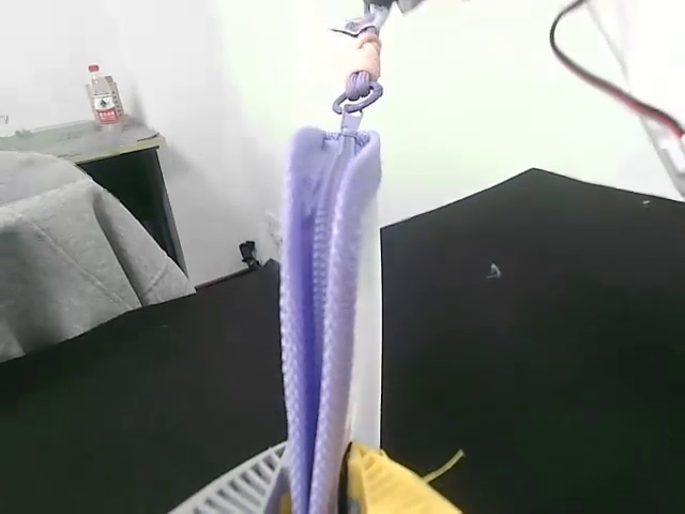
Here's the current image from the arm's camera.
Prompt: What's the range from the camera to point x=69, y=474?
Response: 0.273m

